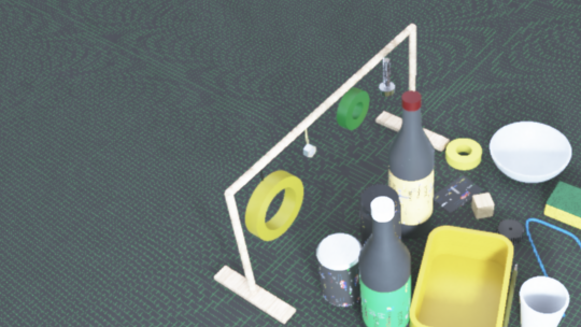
The range from the camera to the can at column 339, row 269 is one hundred nineteen centimetres.
The bin at column 461, row 295 and the point at column 392, row 250 are twenty-six centimetres apart.
The bin at column 461, row 295 appears at a camera distance of one hundred twenty-five centimetres.
Relative to the camera, the bowl at column 529, row 152 is deeper than the point at column 392, row 250 by forty-one centimetres.
